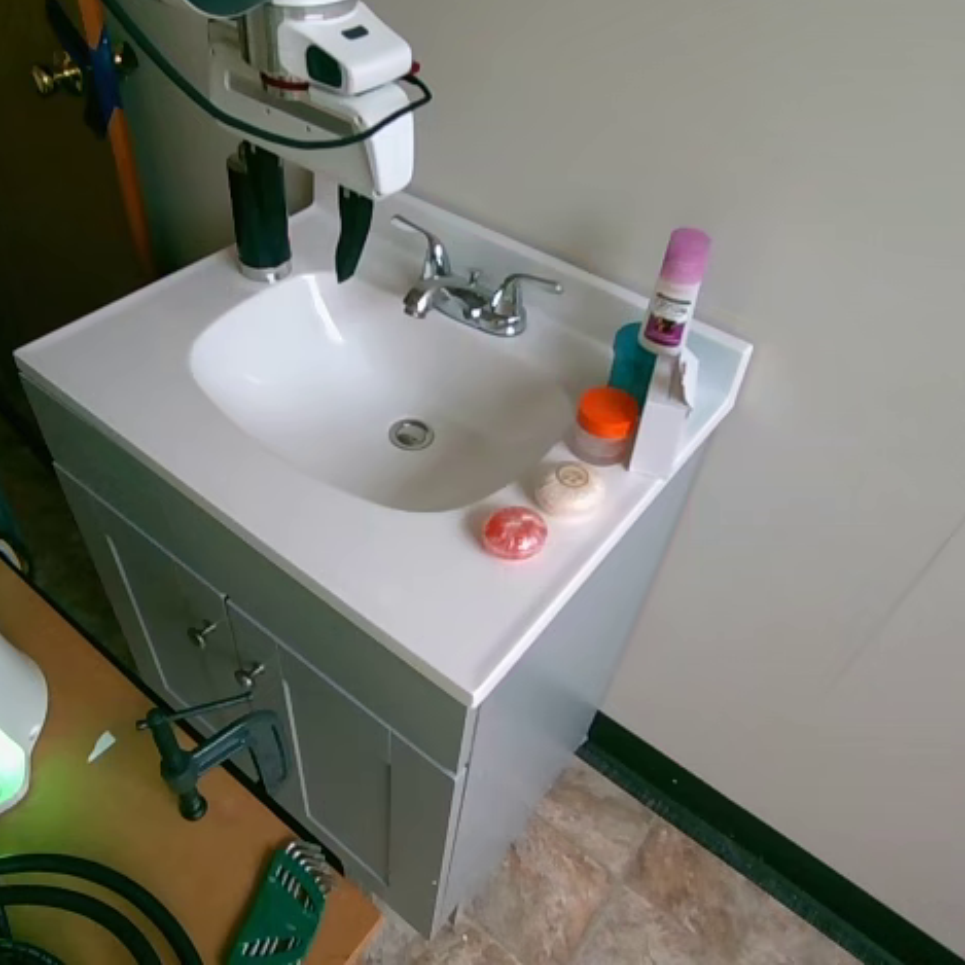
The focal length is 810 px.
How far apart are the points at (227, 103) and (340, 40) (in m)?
0.154
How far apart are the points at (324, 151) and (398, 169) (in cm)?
6.2
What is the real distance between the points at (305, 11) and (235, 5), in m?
0.071
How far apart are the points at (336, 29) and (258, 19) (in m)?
0.054
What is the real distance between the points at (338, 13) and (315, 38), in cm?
3.0
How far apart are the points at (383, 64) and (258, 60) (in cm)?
9.3
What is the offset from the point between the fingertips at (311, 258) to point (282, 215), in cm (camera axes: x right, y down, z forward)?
-2.6, -3.9, 0.2
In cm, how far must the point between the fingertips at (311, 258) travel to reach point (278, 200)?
5.6
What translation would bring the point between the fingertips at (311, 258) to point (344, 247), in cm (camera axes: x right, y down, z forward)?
3.5, 0.6, -5.5
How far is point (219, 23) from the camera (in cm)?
63.6
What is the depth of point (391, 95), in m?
0.570
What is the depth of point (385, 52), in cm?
55.3
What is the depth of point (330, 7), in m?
0.549
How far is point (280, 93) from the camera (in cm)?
61.6
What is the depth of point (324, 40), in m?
0.542
